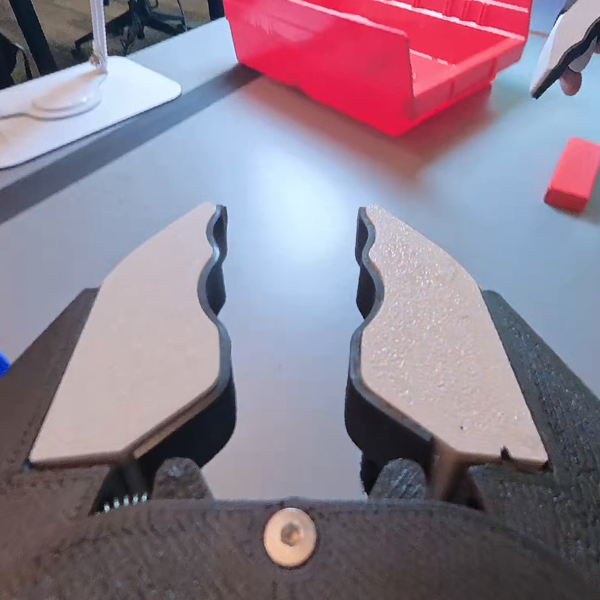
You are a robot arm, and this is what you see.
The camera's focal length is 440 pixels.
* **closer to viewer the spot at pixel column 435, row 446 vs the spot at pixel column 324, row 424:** The spot at pixel column 435, row 446
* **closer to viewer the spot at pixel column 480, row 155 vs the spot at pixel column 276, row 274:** The spot at pixel column 276, row 274
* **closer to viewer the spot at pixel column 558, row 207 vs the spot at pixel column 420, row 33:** The spot at pixel column 558, row 207
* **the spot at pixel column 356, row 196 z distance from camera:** 0.36 m
